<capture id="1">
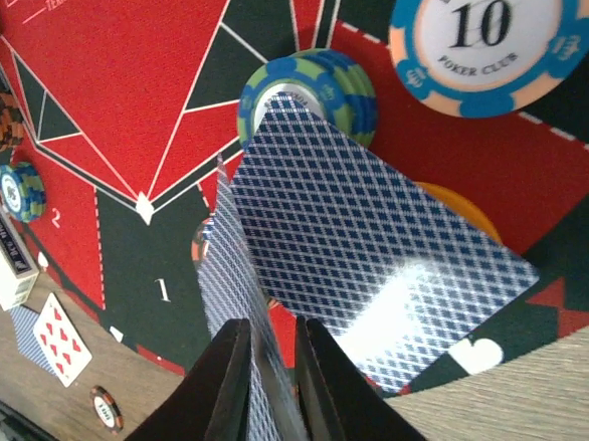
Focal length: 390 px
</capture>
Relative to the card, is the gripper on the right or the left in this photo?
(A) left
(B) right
(B) right
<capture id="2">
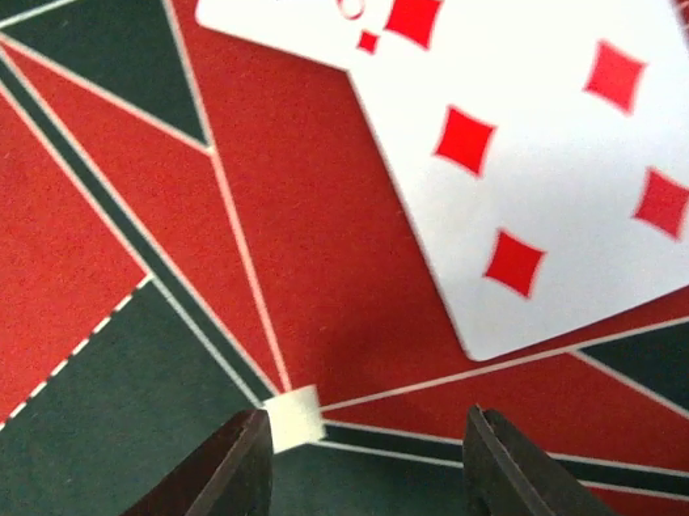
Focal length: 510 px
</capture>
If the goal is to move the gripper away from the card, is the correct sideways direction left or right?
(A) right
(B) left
(B) left
